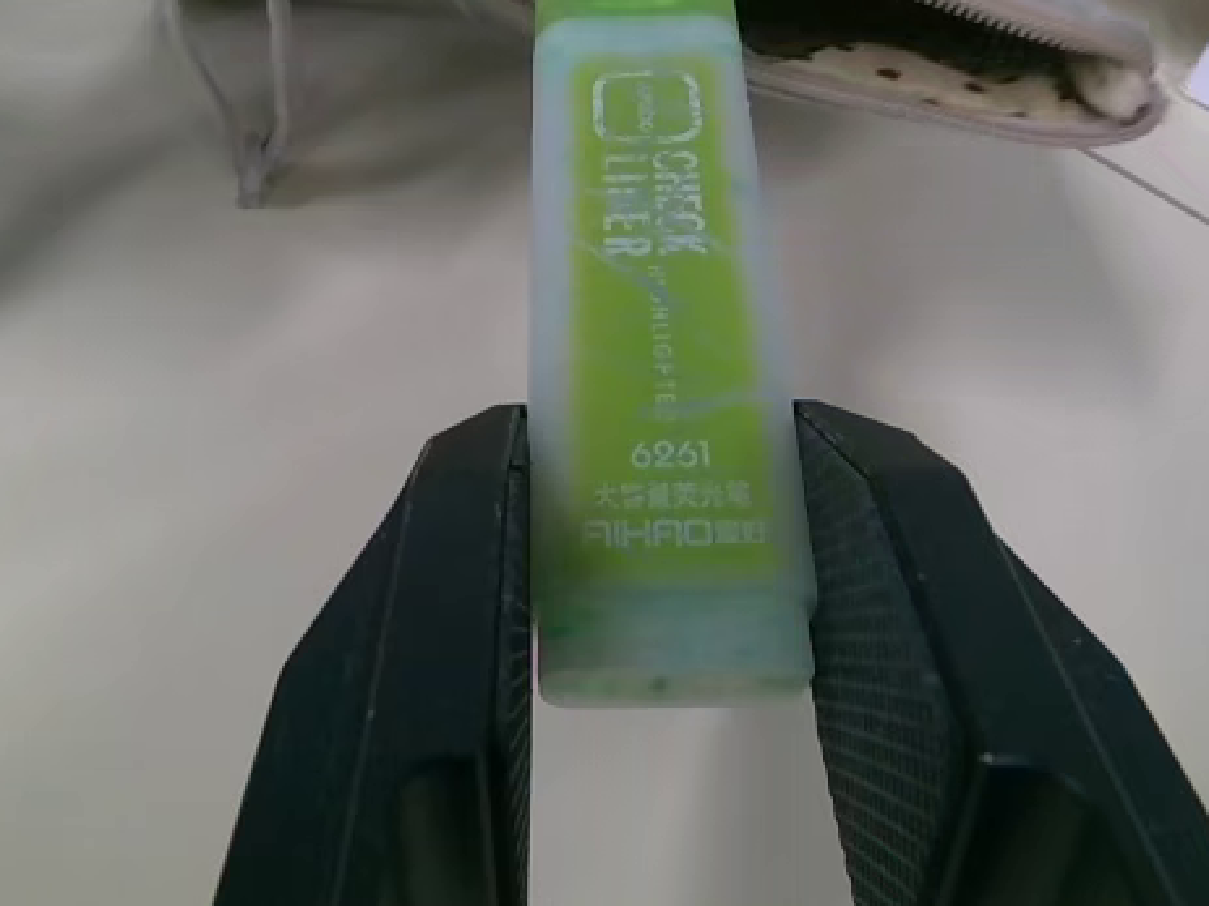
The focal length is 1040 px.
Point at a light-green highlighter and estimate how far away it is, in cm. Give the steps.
Pixel: (651, 254)
Opposite edges: (533, 277), (763, 269)
Apparent size = sqrt((763 - 533)^2 + (277 - 269)^2) = 230 px
Physical size: about 2.2 cm
Distance from the camera = focal length * physical size / apparent size = 1040 * 2.2 / 230 = 9.9 cm
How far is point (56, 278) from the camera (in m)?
0.191
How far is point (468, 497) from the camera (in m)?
0.077
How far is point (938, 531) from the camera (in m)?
0.070
